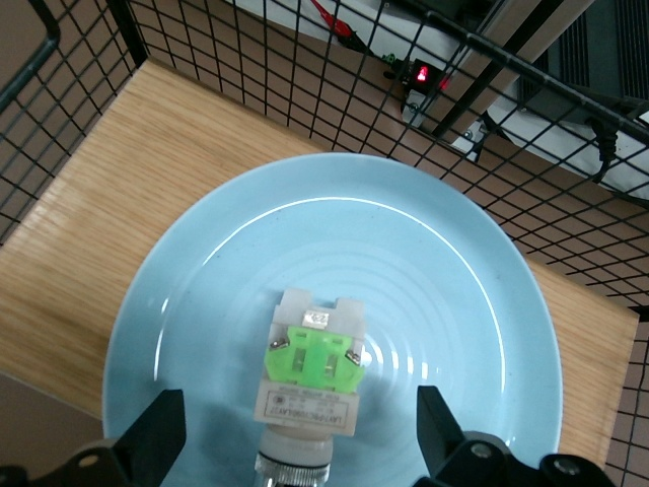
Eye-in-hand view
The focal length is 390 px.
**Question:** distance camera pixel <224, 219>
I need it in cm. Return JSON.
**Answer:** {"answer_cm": 17.0}

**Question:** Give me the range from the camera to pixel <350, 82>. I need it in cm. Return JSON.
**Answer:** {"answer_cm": 38.9}

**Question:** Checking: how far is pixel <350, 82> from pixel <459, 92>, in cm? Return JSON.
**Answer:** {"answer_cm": 11.5}

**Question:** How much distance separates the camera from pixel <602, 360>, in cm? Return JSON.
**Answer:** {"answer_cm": 19.8}

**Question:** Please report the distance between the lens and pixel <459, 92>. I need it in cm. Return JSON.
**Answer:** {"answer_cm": 32.2}

